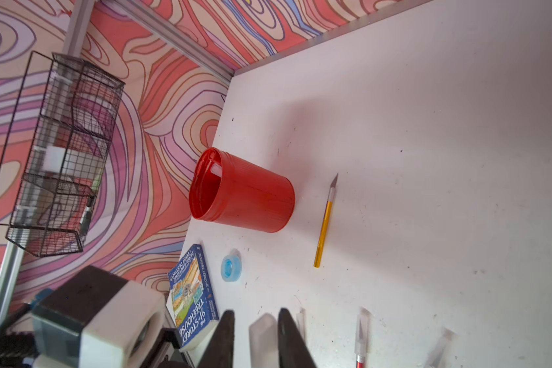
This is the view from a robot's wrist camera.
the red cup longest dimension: 17.8cm
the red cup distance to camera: 32.3cm
